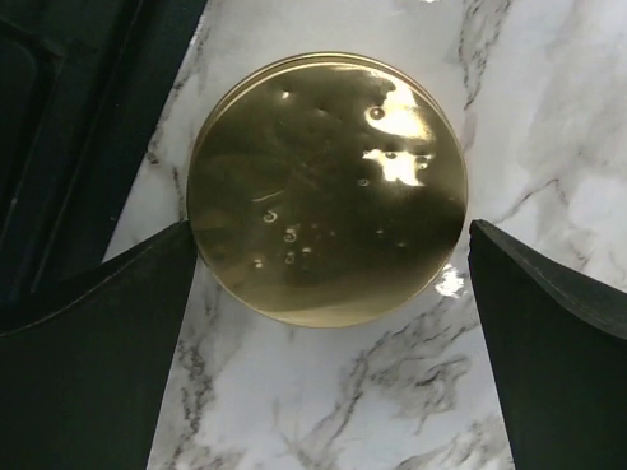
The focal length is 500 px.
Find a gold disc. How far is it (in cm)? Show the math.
Position in the image: (328, 189)
Opposite edges: (196, 241), (456, 138)
Size in the image = sqrt((456 - 196)**2 + (241 - 138)**2) = 280 px
Real size ~ 7.9 cm
Depth = focal length * real size / size in the image = 500 * 7.9 / 280 = 14.1 cm
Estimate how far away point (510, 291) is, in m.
0.110
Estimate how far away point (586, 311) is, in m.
0.080
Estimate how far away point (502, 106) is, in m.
0.155
